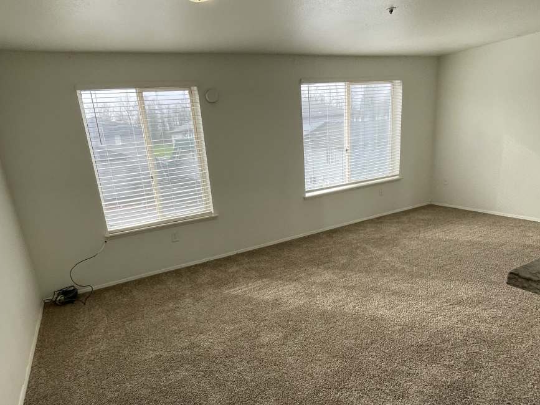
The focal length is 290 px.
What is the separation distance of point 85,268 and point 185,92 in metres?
2.12

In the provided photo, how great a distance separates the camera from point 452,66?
447 cm

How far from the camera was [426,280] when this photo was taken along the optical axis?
2.77 meters

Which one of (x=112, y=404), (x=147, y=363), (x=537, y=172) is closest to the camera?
(x=112, y=404)

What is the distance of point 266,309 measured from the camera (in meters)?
2.45

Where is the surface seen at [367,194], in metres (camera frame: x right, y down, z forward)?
(1.48, -0.12, 4.48)

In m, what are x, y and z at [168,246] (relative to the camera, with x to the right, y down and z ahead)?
(-1.16, 0.50, 3.22)

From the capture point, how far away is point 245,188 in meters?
3.52

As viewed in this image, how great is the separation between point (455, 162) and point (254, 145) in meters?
3.35

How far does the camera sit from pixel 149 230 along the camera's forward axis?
3.09 m

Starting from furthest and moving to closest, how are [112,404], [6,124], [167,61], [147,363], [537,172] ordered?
[537,172] → [167,61] → [6,124] → [147,363] → [112,404]

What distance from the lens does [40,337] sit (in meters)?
2.24

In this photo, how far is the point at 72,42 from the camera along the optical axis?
7.39 feet

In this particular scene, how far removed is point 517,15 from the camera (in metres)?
2.70

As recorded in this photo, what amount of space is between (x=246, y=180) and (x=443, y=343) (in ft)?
7.99

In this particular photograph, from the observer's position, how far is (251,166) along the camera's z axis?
3.52 m

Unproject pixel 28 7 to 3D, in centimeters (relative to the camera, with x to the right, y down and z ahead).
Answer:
(-138, -112, 158)

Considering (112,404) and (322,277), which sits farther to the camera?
(322,277)

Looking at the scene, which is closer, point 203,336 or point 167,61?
point 203,336

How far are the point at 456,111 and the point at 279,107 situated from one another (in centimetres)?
291

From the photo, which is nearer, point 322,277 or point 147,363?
point 147,363

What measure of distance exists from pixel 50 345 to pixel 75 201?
1279mm

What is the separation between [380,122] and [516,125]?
1.66 meters
